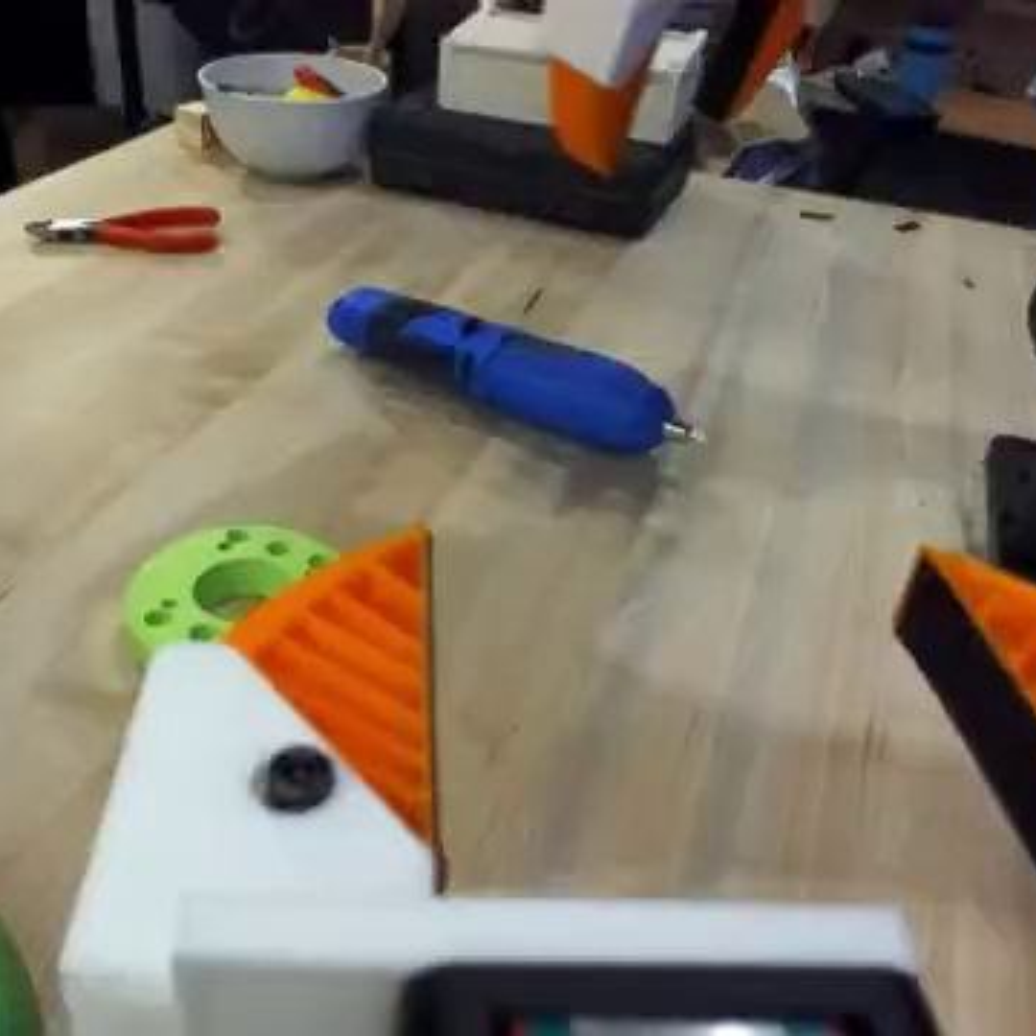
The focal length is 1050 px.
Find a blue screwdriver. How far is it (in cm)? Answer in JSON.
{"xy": [568, 389], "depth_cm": 52.2}
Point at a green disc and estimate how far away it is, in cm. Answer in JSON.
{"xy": [223, 565], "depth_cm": 42.1}
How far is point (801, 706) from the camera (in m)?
0.40
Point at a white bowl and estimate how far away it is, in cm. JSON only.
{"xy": [294, 139], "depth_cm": 81.5}
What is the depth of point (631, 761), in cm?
37.5
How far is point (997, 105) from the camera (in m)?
1.61
